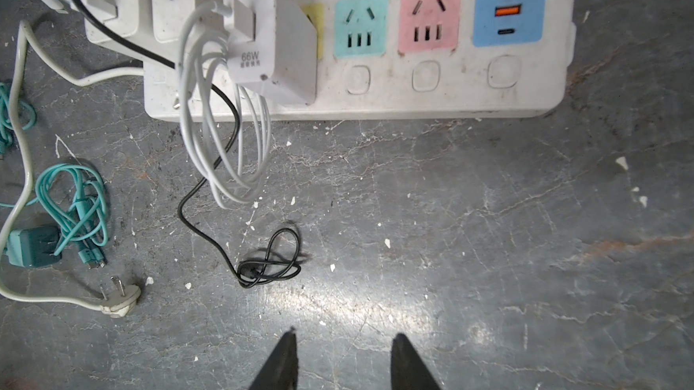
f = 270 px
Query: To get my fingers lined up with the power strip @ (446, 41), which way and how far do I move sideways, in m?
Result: 0.057 m to the right, roughly.
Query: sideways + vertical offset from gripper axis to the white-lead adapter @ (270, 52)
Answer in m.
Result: Move the gripper 0.039 m to the left and 0.088 m up.
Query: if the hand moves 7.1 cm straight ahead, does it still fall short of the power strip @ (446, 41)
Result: Yes.
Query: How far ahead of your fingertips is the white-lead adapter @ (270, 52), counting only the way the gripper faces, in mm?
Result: The white-lead adapter @ (270, 52): 82 mm.
